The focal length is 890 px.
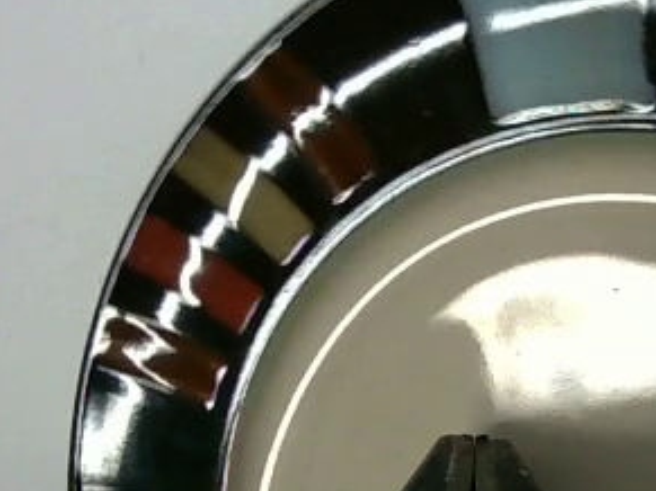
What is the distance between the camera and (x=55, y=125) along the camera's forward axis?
0.228 metres

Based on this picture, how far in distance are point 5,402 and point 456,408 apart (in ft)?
0.449

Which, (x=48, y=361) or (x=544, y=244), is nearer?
(x=544, y=244)

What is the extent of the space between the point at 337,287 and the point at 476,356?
0.030 m

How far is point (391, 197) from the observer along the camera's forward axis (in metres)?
0.156

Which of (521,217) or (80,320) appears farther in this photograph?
(80,320)

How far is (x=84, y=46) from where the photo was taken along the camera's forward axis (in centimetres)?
22.1

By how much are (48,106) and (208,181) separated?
0.265ft

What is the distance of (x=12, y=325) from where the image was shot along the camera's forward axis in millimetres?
239

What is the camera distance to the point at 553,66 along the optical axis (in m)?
0.135

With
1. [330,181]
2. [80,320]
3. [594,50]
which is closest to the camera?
[594,50]

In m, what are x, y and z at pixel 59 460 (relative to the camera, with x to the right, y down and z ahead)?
(-0.066, 0.054, 0.229)

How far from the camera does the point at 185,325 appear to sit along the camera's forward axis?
17.4 centimetres

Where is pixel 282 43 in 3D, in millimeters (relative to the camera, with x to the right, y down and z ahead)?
(-7, -33, 153)

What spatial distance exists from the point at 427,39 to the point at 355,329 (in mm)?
54

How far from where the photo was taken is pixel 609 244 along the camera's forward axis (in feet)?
0.449

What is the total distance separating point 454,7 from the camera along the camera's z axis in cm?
13.9

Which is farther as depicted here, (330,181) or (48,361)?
(48,361)

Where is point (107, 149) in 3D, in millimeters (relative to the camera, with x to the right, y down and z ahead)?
(-49, -21, 217)

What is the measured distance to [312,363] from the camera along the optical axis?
0.557 feet

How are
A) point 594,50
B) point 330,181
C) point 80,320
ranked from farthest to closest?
point 80,320, point 330,181, point 594,50

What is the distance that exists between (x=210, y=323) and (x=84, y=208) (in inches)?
2.53

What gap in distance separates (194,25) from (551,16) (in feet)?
0.301
